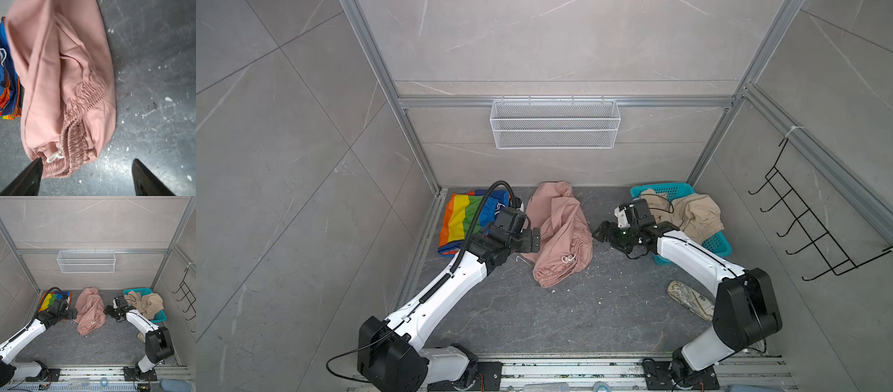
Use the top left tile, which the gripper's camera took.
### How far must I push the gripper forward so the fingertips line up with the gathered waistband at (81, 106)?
0.089 m

